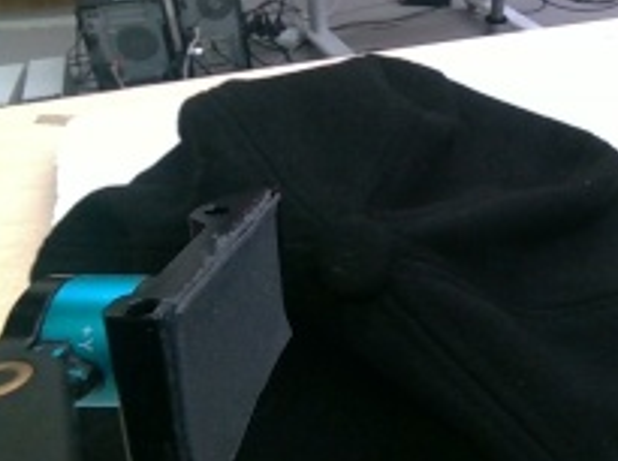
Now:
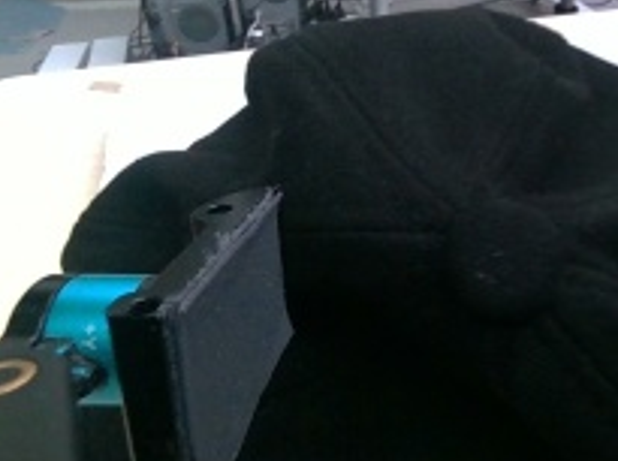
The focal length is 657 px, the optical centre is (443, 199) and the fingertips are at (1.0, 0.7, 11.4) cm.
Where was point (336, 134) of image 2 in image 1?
[242, 173]
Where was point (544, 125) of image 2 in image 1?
[411, 154]
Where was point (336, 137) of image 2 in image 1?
[242, 175]
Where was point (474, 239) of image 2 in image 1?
[334, 244]
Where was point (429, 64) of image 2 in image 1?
[318, 113]
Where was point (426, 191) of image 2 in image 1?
[305, 213]
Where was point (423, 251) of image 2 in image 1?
[300, 255]
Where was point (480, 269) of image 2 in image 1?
[337, 265]
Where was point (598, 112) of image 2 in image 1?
[467, 139]
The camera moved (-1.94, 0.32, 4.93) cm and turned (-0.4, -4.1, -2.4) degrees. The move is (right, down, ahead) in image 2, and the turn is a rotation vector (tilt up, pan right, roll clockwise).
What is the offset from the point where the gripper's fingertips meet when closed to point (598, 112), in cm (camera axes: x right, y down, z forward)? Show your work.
Match in image 1: (467, 139)
Lens distortion: small
Without the rotation = (467, 139) rotated by (0.4, 4.1, 2.4) degrees = (517, 136)
Disparity in x = 517 - 598 = -81 px
Pixels from centre = 517 - 443 = 74 px
Depth = (focal length · move right - pixels from centre · move ahead) / disparity = (657 · (-1.94) - 74 · 4.93) / (-81) = (-1274.58 - 364.82) / (-81) = -1639.4 / (-81) = 20.2 cm
Right of the camera = (x - centre x) · depth / focal length = (598 - 443) · 20.2 / 657 = 4.8 cm
Down from the camera = (y - centre y) · depth / focal length = (112 - 199) · 20.2 / 657 = -2.7 cm
Offset = (right, down, depth) - fingertips = (4.8, -2.7, 20.2) - (1.0, 0.7, 11.4) = (3.8, -3.4, 8.8) cm
If I closed now, would that point be between the fingertips? no
